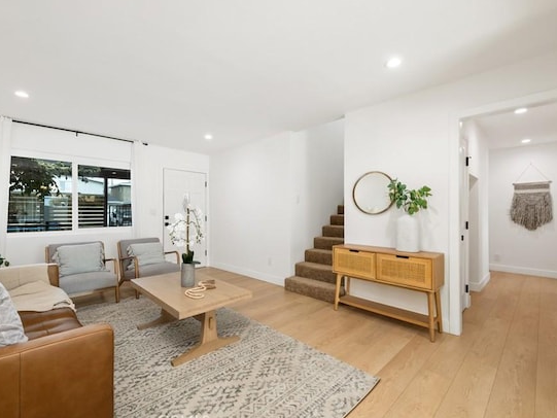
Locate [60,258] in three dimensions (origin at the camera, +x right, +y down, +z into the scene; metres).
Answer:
(-2.79, 0.64, 3.23)

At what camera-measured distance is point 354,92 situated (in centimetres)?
288

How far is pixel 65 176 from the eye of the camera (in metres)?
3.97

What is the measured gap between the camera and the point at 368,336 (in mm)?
2567

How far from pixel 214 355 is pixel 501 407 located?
1.95 meters

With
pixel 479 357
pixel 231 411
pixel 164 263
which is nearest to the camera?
pixel 231 411

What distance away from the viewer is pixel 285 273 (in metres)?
4.22

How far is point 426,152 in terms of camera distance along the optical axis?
286cm

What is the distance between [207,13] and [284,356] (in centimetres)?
256

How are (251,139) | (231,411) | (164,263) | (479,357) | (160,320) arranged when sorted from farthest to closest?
(251,139)
(164,263)
(160,320)
(479,357)
(231,411)

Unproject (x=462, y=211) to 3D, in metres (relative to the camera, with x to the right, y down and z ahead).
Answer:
(2.01, 0.03, 3.00)

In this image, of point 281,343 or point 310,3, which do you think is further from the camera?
point 281,343

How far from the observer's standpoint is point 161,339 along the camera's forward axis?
2.40m

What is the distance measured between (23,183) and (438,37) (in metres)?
5.15

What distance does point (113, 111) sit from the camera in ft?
10.7

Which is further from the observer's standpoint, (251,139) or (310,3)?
(251,139)

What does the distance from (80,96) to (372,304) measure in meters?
4.02

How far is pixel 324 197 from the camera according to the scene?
4.92m

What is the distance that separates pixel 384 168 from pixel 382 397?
2.30 m

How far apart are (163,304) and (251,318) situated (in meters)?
1.11

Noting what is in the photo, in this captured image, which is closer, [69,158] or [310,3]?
[310,3]

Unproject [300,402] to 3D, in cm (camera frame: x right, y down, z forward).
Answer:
(13, 121, 166)

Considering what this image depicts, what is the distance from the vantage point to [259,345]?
2320 millimetres
